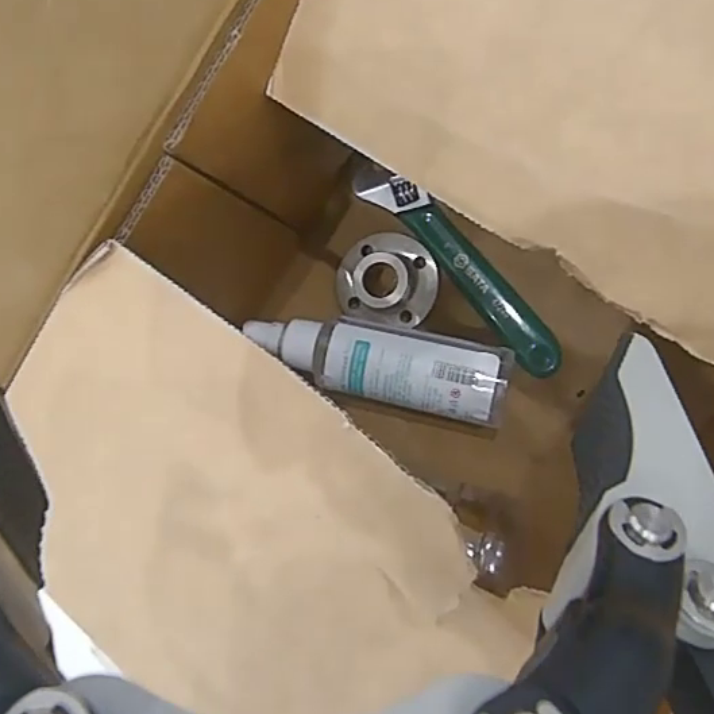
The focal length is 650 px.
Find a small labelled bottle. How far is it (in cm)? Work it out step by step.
Pixel: (404, 371)
Endpoints: (365, 400), (380, 326)
Size in pixels = √((380 - 365)² + (400 - 326)²) = 76 px
Actual size ≈ 3.7 cm
Distance = focal length × actual size / size in pixels = 650 × 3.7 / 76 = 31.6 cm
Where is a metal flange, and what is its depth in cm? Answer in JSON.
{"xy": [389, 278], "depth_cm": 35.0}
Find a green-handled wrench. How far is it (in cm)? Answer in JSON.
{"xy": [482, 285], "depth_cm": 32.7}
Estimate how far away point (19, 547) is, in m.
0.10
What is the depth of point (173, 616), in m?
0.21
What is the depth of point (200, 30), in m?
0.23
